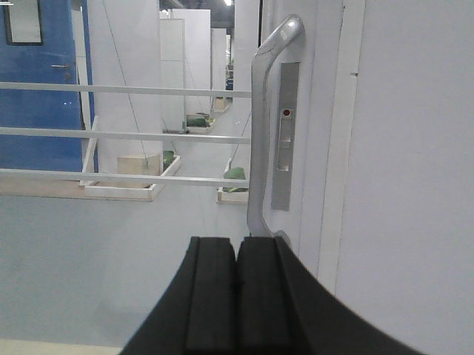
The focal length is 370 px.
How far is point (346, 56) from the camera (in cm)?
48.9
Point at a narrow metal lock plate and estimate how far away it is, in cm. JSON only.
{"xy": [289, 69], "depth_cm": 48.7}
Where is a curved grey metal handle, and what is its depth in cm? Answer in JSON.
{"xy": [290, 27], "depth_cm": 46.1}
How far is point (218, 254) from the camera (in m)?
0.102
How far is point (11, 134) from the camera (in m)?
0.557
